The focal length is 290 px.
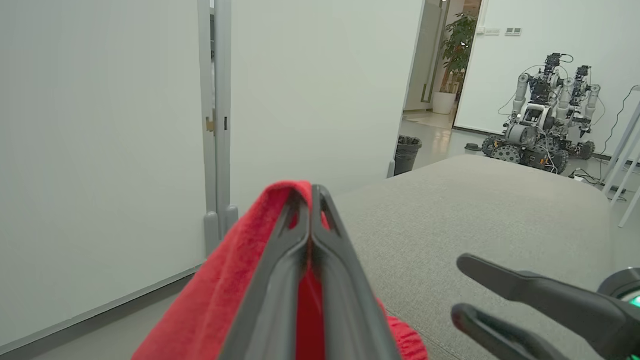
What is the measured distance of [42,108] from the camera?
46.6cm

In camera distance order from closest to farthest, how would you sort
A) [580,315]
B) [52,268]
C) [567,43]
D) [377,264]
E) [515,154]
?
[580,315]
[377,264]
[52,268]
[515,154]
[567,43]

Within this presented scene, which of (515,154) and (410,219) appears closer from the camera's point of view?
(410,219)

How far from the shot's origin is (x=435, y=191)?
752 millimetres

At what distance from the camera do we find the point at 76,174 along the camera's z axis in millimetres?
534

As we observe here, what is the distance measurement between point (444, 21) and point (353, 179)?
12.402ft

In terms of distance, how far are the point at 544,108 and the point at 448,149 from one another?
86.9 centimetres

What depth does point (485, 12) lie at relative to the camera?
11.071 ft

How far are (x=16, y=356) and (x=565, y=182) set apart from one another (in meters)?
1.56

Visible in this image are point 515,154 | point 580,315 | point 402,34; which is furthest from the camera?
point 515,154

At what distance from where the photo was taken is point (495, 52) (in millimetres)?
3413

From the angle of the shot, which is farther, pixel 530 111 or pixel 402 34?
pixel 530 111

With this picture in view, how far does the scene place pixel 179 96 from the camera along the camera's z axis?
645 millimetres

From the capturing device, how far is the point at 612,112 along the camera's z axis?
9.274 ft

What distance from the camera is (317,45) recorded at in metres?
0.91

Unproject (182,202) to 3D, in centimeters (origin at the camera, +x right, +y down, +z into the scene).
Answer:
(-35.2, 5.8, 72.8)

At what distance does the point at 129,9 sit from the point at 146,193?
0.39m

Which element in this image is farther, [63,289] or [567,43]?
[567,43]

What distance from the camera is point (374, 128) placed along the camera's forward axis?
1296 mm

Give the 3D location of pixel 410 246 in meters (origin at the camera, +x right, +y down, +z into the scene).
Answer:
(0.153, 0.112, 0.508)

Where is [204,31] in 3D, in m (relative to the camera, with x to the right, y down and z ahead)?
(-0.264, -0.344, 0.648)

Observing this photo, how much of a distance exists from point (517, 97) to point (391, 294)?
111.61 inches

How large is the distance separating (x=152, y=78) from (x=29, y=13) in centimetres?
21.8
